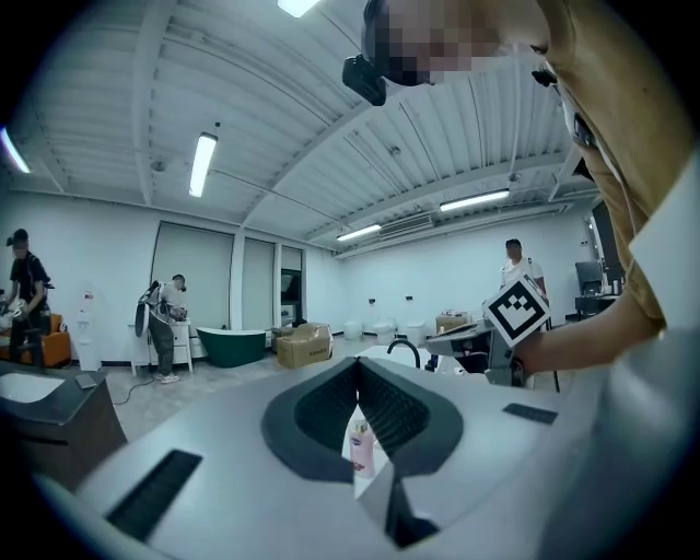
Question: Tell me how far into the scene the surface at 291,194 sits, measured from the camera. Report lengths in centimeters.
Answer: 251.8

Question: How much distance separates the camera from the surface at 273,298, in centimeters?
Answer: 370.5

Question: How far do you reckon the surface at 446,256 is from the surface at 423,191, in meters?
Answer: 1.747

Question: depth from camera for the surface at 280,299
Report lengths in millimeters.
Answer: 3832

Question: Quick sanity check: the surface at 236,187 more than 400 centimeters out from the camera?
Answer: nope

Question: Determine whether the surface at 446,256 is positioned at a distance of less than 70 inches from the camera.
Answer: nope

